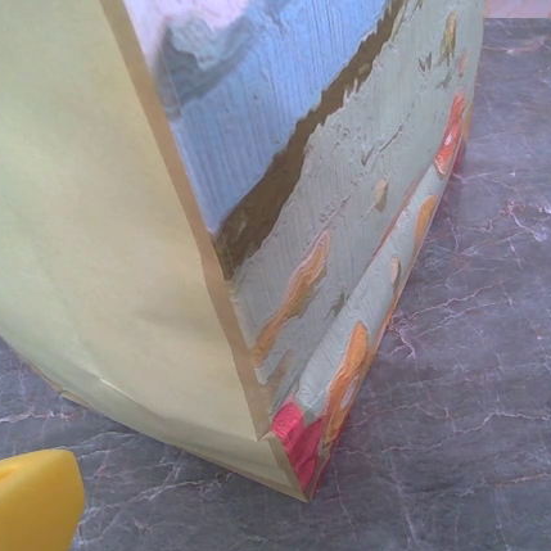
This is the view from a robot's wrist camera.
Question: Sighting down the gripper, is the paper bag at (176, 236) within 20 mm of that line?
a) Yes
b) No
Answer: b

